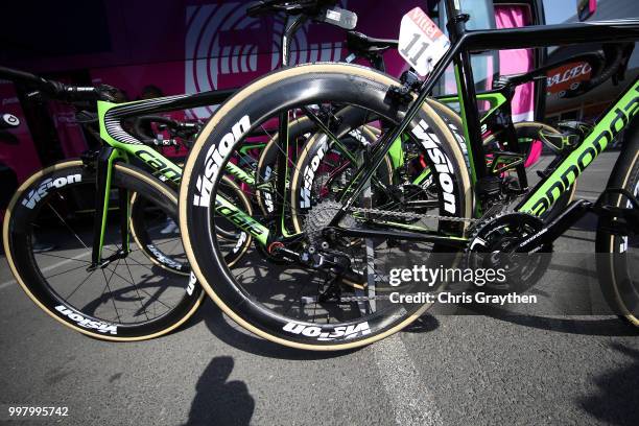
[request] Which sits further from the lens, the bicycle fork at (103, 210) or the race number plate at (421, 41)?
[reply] The bicycle fork sits farther back.
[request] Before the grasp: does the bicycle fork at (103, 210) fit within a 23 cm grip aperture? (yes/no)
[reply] Yes
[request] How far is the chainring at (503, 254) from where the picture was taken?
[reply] Somewhere near 81.6 cm.
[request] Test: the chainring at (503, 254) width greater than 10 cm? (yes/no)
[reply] Yes
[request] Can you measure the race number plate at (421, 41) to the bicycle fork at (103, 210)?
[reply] It's about 97.4 cm.
